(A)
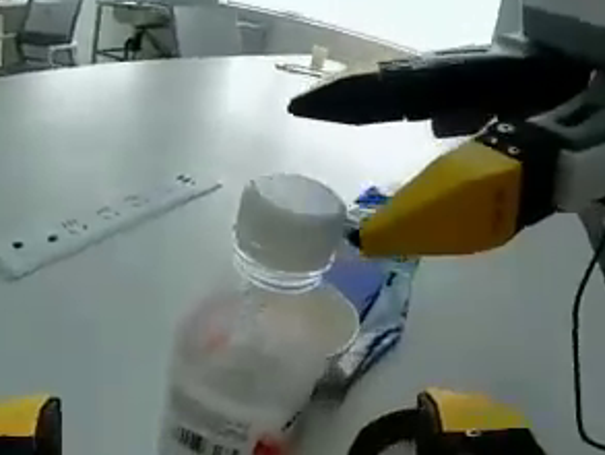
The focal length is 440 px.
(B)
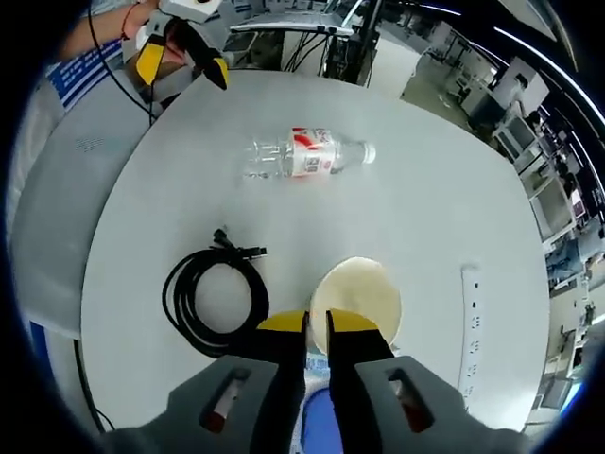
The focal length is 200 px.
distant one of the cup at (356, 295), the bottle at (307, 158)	the bottle
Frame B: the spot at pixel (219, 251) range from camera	19 cm
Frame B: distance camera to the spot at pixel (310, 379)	15 cm
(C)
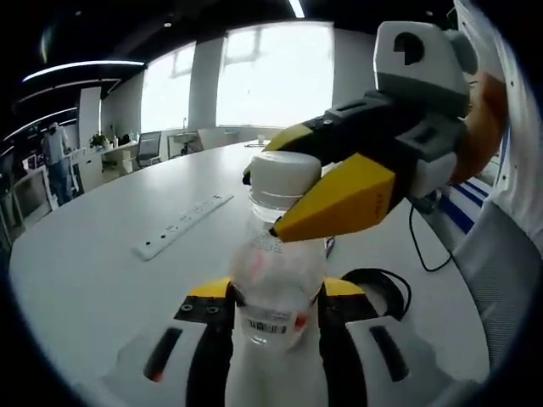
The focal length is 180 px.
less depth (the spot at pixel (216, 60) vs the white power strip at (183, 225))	the white power strip at (183, 225)
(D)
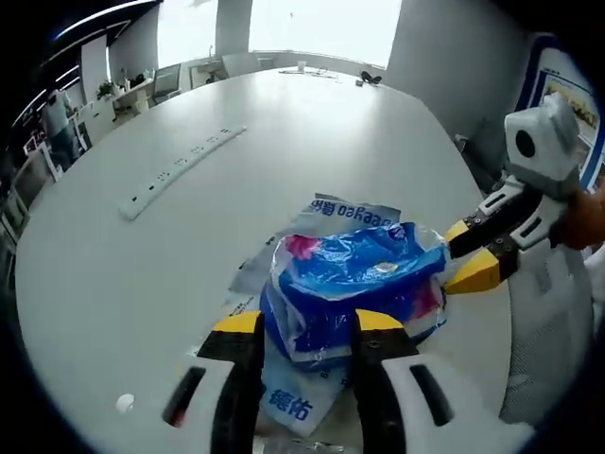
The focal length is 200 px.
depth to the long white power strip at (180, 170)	26 cm
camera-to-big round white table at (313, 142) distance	35 cm
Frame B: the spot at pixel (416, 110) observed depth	43 cm
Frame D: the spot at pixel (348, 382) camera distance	10 cm
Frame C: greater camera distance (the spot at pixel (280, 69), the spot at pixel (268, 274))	the spot at pixel (280, 69)
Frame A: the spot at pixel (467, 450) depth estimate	8 cm
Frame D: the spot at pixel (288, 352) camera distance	11 cm
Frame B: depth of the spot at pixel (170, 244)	19 cm
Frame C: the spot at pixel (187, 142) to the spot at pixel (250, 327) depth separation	251 cm
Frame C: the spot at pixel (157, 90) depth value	264 cm
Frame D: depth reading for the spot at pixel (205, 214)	22 cm
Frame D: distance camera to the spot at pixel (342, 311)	12 cm
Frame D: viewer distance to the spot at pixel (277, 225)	22 cm
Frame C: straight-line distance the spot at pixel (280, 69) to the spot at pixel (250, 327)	275 cm
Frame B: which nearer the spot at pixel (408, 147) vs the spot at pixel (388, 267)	the spot at pixel (388, 267)
